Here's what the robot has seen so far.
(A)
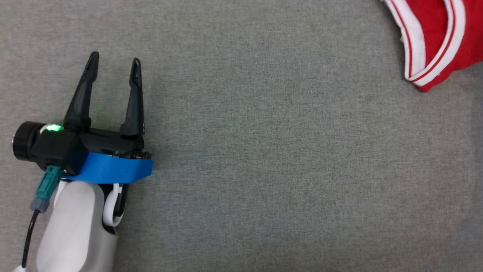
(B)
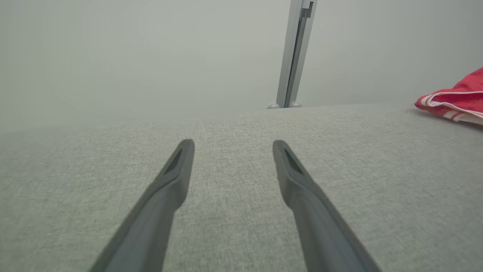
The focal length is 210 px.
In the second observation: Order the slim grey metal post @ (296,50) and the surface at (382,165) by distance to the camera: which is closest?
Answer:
the surface at (382,165)
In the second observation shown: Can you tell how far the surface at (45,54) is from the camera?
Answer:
0.43 metres
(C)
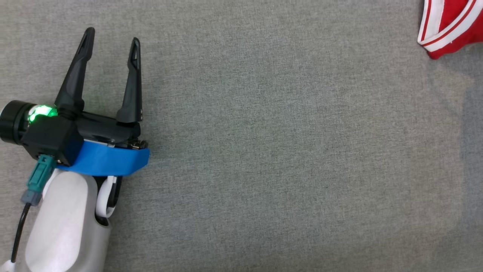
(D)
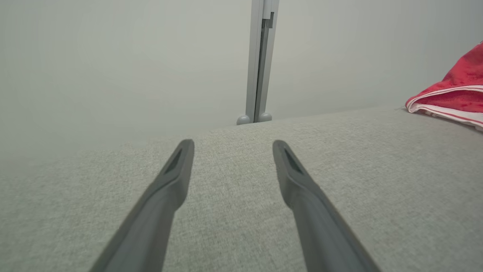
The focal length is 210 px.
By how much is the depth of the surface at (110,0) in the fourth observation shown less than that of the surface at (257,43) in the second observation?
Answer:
0.13 metres
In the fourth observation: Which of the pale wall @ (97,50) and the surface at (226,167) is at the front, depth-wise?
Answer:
the surface at (226,167)
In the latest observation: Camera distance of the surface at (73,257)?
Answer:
0.11 metres
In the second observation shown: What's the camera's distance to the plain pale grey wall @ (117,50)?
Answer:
0.45 metres
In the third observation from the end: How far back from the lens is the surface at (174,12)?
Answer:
0.44 metres
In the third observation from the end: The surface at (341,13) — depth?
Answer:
0.50 metres
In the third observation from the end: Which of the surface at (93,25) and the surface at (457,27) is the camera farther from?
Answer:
the surface at (457,27)
